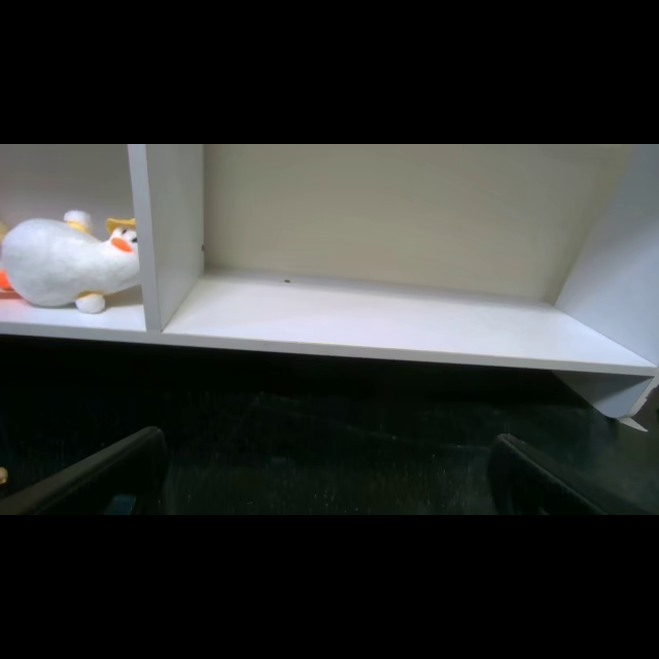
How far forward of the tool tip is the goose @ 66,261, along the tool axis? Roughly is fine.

0.21 m

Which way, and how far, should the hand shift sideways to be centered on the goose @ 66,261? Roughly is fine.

Left by 0.23 m

